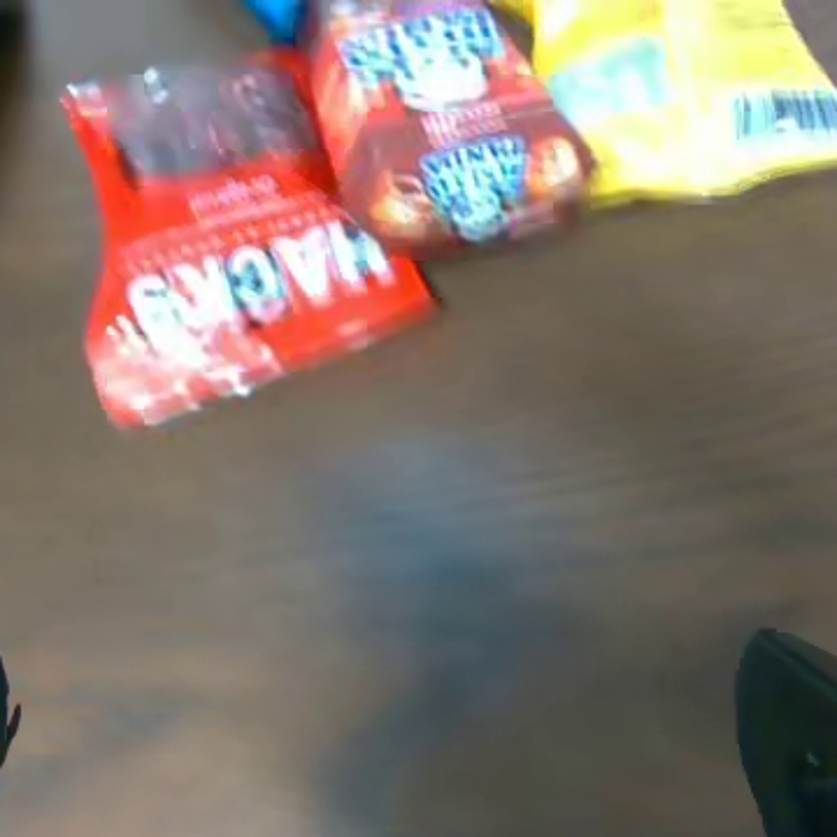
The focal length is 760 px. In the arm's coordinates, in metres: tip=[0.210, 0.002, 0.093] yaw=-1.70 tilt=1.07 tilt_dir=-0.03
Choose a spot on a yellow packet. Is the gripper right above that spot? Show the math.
Yellow packet: at (689, 84)
Spot straight below the gripper: (441, 815)
Gap right in the picture ≈ 0.107 m
Gap up in the picture ≈ 0.232 m
Picture right, in the arm's axes = (cos(yaw), sin(yaw)) = (cos(-1.70), sin(-1.70)) = (-0.129, -0.992)
Picture up, in the arm's axes = (-sin(yaw), cos(yaw)) = (0.992, -0.129)
Move = gap right × picture right + gap up × picture up = 0.107 × (-0.129, -0.992) + 0.232 × (0.992, -0.129) = (0.216, -0.136) m
Goal = tip + move = (0.210, 0.002) + (0.216, -0.136) = (0.426, -0.134) m
Distance to move = √(0.216² + (-0.136)²) = 0.255 m
Lined up (within 0.02 m)? 0.255 ≥ 0.02, so no
